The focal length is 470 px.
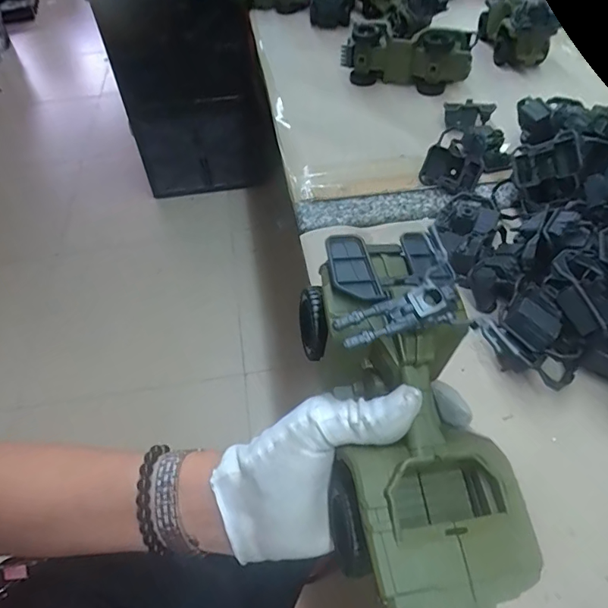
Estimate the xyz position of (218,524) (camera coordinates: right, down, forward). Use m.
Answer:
(-0.047, 0.121, 0.257)

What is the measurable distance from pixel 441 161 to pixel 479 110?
5.63 inches

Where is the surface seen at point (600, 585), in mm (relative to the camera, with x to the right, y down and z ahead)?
(197, 187, 311)

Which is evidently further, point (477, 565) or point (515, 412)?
point (515, 412)

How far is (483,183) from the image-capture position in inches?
23.84

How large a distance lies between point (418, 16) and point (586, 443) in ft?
2.641

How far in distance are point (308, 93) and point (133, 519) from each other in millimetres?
725

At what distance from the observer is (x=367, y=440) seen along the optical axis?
0.746 feet

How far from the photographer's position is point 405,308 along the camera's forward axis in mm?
213

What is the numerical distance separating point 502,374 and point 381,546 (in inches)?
10.77

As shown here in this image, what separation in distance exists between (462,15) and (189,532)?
1.172 meters

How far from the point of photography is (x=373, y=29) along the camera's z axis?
74.7 centimetres

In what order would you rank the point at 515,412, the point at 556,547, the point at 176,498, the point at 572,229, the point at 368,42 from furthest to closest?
the point at 368,42 > the point at 572,229 > the point at 515,412 > the point at 556,547 > the point at 176,498

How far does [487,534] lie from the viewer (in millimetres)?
206

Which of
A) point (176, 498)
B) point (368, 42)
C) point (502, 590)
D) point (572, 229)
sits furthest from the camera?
point (368, 42)

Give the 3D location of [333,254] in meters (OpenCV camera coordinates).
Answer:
(0.016, -0.027, 0.257)

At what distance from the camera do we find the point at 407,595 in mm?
189

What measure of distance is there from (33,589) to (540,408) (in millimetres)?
403

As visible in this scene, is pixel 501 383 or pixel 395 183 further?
pixel 395 183

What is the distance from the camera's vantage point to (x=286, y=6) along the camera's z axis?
1057mm

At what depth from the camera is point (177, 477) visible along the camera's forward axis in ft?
0.891

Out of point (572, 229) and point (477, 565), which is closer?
point (477, 565)

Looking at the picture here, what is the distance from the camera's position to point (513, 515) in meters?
0.212
